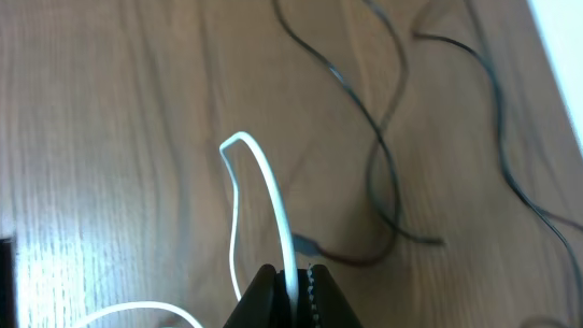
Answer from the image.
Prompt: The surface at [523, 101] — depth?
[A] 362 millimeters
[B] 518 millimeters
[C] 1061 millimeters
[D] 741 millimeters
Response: [B] 518 millimeters

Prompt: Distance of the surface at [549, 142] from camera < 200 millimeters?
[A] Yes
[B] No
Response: [B] No

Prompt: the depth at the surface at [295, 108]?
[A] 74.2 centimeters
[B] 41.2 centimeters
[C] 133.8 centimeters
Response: [B] 41.2 centimeters

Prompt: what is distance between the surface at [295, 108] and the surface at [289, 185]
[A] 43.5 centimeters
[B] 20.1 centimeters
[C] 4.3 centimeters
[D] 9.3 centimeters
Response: [D] 9.3 centimeters

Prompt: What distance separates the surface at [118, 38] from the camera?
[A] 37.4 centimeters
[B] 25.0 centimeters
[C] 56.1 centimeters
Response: [A] 37.4 centimeters

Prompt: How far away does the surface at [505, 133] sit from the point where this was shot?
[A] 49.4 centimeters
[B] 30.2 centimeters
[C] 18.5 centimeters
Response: [A] 49.4 centimeters

